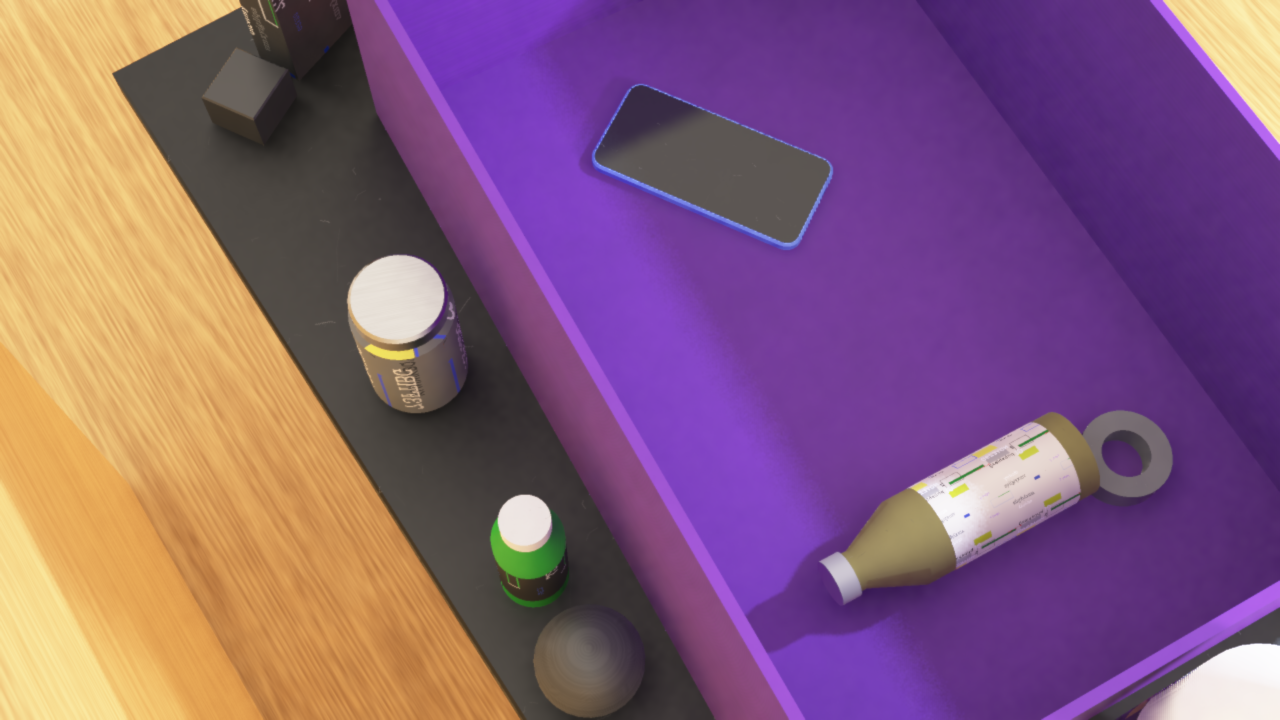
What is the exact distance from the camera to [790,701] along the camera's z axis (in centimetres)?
73.8

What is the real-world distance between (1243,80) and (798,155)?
104.0 cm

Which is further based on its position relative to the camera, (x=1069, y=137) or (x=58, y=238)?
(x=58, y=238)

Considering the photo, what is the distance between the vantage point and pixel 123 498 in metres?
1.55

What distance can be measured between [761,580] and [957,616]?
0.12m

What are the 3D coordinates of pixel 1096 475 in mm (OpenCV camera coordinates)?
(282, 71, 965)

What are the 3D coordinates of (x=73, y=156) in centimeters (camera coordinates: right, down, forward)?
(-67.0, -24.1, 184.4)

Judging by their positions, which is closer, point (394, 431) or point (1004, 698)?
point (1004, 698)

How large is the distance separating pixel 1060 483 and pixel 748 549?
197 millimetres

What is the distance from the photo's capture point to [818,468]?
3.328 ft

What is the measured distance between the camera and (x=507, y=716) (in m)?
1.59

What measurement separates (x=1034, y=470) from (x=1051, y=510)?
0.099 feet

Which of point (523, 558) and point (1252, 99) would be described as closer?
point (523, 558)

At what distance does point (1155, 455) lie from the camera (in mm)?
1000

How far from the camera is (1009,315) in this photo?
105.9 cm

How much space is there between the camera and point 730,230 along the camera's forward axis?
42.62 inches

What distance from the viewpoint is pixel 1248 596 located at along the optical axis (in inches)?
38.73
